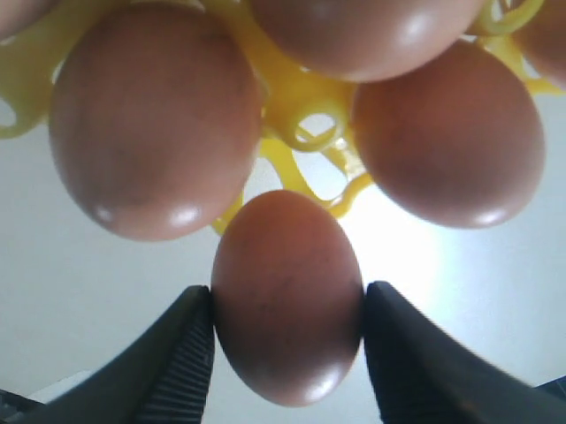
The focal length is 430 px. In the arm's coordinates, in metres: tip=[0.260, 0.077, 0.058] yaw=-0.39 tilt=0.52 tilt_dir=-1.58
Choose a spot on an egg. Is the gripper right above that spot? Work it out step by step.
Egg: at (288, 318)
Spot straight below the gripper: (287, 317)
Error right in the image ≈ -0.002 m
Error up in the image ≈ 0.019 m
Image right, in the arm's axes = (cos(yaw), sin(yaw)) = (cos(-0.39), sin(-0.39)) = (0.925, -0.380)
Image up, in the arm's axes = (-sin(yaw), cos(yaw)) = (0.380, 0.925)
Move = error right × image right + error up × image up = -0.002 × (0.925, -0.380) + 0.019 × (0.380, 0.925) = (0.005, 0.018) m
Target = tip + move = (0.260, 0.077) + (0.005, 0.018) = (0.265, 0.095) m
Length of the move = √(0.005² + 0.018²) = 0.019 m
Lined up (within 0.02 m)? 0.019 < 0.02, so yes
